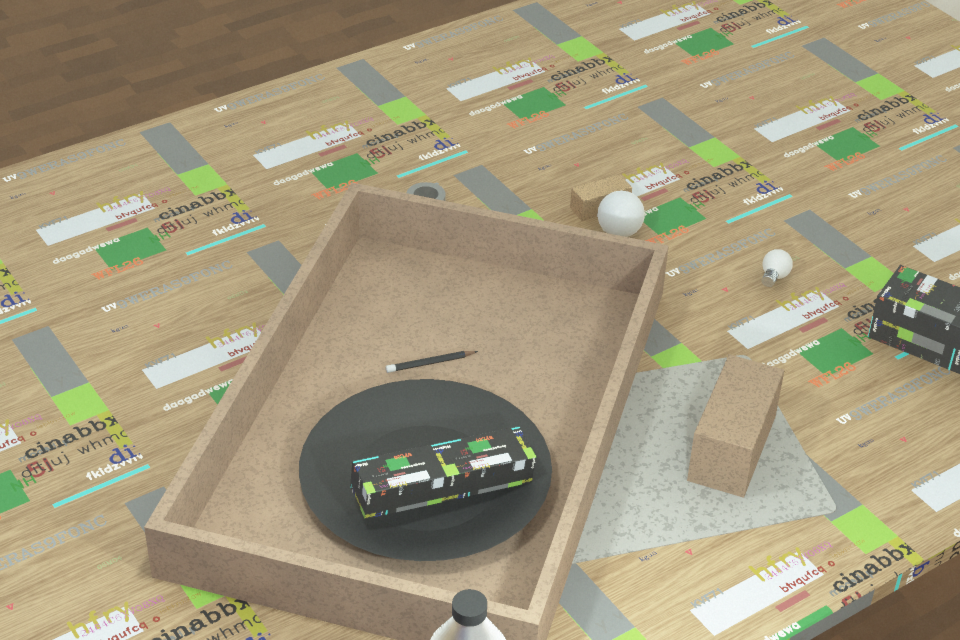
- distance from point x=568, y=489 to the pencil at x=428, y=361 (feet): 0.8
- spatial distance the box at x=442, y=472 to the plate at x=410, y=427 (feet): 0.5
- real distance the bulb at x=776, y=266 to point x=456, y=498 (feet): 1.8
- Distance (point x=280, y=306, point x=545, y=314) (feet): 1.1
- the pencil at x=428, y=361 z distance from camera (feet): 6.4
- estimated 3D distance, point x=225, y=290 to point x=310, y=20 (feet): 6.0
